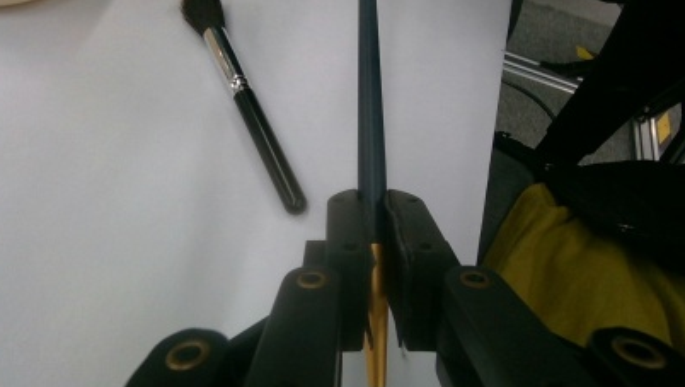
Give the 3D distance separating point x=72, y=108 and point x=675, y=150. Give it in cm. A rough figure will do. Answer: 119
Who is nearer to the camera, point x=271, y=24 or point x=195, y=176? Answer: point x=195, y=176
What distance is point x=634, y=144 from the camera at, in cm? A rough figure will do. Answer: 107
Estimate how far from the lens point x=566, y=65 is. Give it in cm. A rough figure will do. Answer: 108
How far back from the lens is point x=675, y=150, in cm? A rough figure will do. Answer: 90
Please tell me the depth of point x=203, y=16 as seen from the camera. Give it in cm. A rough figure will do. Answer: 21
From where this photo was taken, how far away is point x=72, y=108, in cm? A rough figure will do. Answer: 19
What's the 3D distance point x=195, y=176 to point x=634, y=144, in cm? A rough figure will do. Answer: 128
